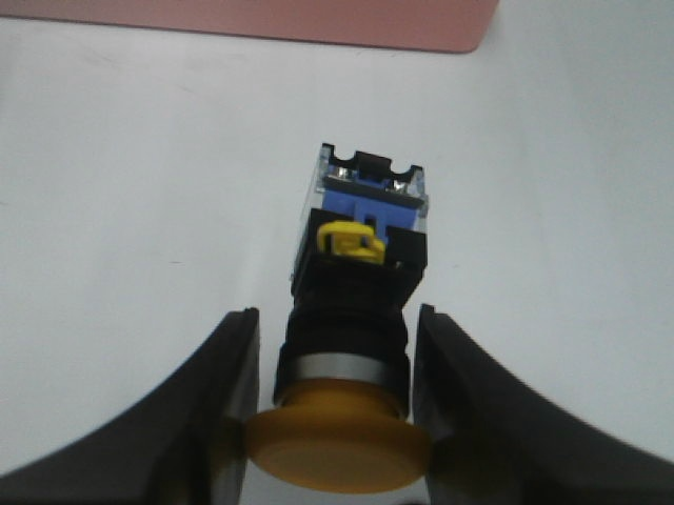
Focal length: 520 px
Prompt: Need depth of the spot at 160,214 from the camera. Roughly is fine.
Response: around 22 cm

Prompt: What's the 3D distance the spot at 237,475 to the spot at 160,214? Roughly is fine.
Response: around 14 cm

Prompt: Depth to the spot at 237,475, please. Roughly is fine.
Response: around 10 cm

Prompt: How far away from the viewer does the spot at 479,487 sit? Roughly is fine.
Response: around 8 cm

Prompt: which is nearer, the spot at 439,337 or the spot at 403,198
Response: the spot at 439,337

